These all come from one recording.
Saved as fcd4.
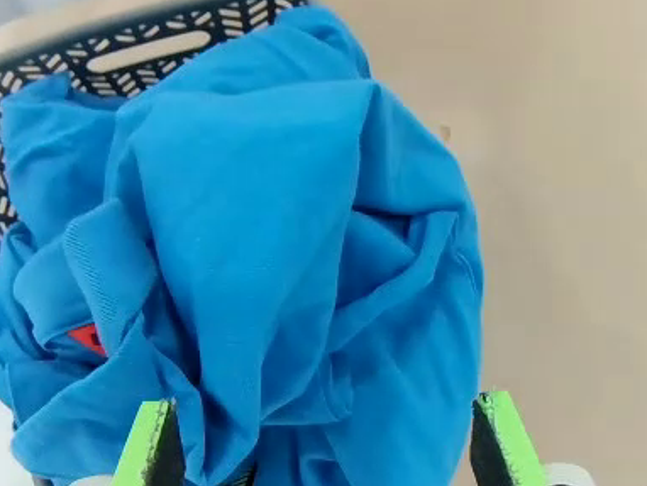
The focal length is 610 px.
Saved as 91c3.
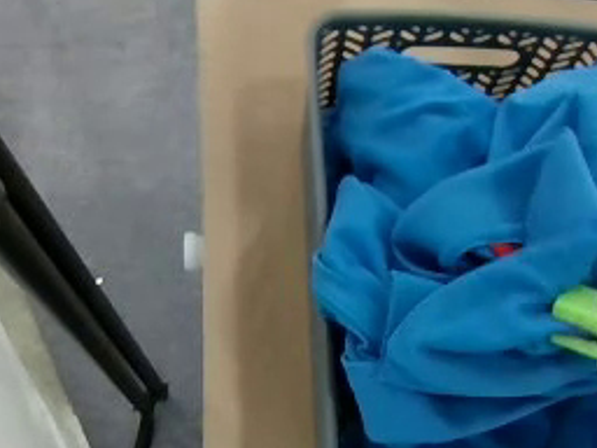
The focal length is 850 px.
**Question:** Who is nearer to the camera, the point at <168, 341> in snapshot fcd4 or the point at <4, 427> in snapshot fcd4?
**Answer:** The nearer one is the point at <168, 341> in snapshot fcd4.

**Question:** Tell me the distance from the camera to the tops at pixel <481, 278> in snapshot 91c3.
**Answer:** 39.3 cm from the camera.

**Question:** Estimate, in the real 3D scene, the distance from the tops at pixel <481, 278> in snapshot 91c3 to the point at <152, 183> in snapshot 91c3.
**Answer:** I'd say 118.0 cm.

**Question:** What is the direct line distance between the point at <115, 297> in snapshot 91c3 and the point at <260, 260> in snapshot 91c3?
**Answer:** About 91.2 cm.

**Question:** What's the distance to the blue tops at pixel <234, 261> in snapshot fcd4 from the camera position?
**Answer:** I'd say 20.2 cm.

